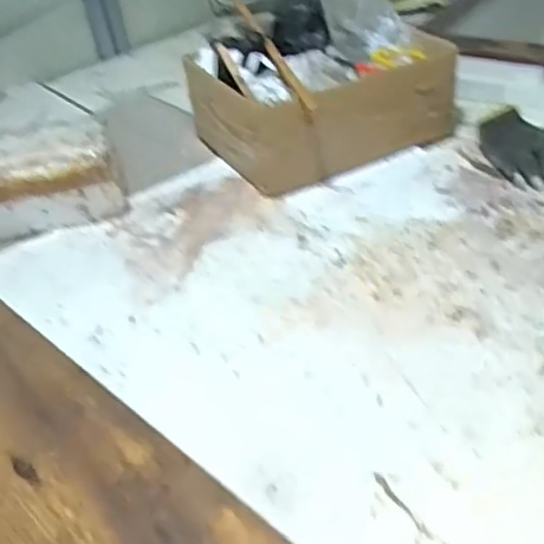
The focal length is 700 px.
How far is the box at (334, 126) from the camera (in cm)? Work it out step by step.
Opposite edges: (194, 126), (454, 98)
Actual size ≈ 37.3 cm
Size in pixels = √((454 - 194)² + (126 - 98)²) = 262 px
Distance from the camera = focal length · actual size / size in pixels = 700 · 37.3 / 262 = 99.7 cm
